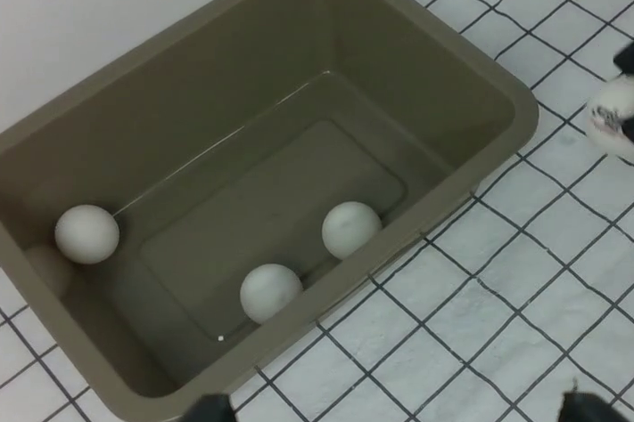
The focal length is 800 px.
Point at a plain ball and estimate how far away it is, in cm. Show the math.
Pixel: (85, 227)
Opposite edges: (86, 205), (86, 263)
Size in the image = 263 - 205 = 58 px
Physical size ~ 4.0 cm
Depth = focal length * physical size / size in the image = 800 * 4.0 / 58 = 55.2 cm
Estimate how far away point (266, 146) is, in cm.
60.3
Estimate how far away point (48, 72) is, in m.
0.506
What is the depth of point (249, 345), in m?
0.417
